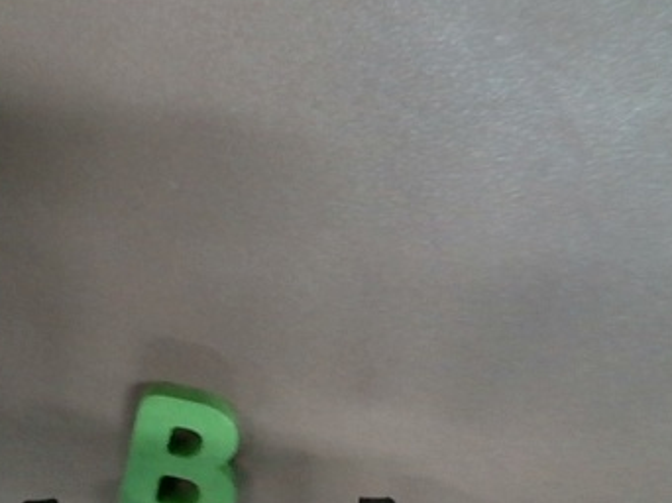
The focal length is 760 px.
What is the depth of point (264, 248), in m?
0.165
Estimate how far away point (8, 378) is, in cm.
17.0
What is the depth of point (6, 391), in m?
0.171
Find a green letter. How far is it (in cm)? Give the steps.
Position in the image: (181, 478)
Edge pixels: (130, 450), (232, 470)
Apparent size = sqrt((232 - 130)**2 + (470 - 450)**2) = 104 px
True size ~ 2.3 cm
Distance from the camera = focal length * true size / apparent size = 760 * 2.3 / 104 = 16.8 cm
